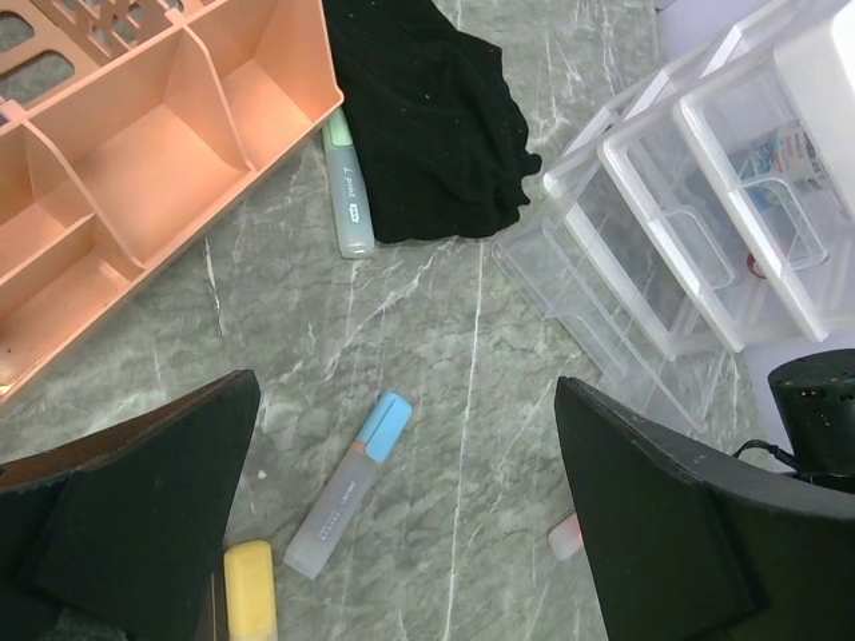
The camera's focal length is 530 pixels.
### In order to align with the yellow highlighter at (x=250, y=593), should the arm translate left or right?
left

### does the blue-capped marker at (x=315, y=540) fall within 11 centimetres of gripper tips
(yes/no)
no

